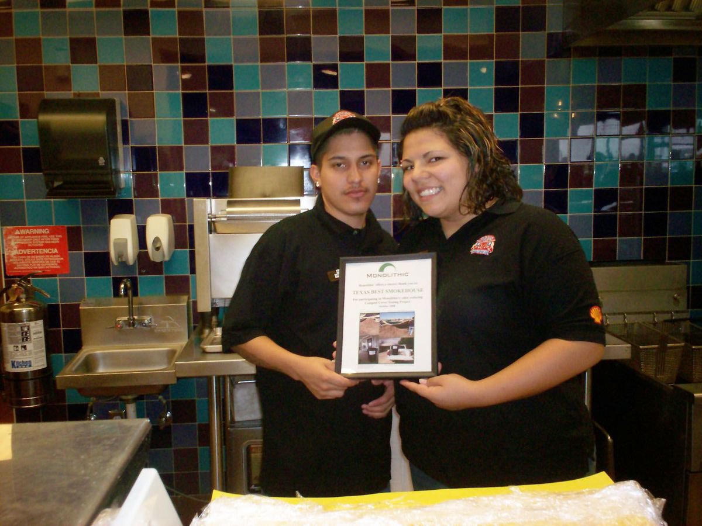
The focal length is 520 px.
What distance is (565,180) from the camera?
2.81 metres

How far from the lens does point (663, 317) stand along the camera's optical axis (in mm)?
2736

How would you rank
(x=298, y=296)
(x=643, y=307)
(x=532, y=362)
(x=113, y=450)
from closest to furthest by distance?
(x=113, y=450) → (x=532, y=362) → (x=298, y=296) → (x=643, y=307)

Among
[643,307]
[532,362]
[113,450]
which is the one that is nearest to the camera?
[113,450]

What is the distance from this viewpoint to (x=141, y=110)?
2689 mm

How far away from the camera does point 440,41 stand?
8.93 ft

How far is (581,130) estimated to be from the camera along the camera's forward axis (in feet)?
9.15

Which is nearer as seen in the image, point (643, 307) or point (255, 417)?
point (255, 417)

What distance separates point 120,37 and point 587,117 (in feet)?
8.14

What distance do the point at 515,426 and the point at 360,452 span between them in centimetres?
48

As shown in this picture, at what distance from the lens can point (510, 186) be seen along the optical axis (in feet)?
4.33

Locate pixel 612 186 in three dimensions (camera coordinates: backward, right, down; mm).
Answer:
(-2826, 1428, -420)

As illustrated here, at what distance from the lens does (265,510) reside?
0.64 m

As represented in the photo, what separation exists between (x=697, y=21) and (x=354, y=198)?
6.22 feet

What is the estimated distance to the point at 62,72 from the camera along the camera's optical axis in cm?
265

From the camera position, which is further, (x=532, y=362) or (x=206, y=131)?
(x=206, y=131)

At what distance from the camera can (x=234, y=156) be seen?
273 centimetres

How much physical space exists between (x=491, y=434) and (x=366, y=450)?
430mm

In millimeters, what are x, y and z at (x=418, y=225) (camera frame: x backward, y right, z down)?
(-1508, 197, -108)

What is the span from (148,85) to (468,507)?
2653mm

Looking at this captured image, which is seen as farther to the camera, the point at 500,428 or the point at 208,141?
the point at 208,141

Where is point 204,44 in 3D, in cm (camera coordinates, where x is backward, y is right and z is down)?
(-267, -76, -113)

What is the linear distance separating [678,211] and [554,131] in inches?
32.5
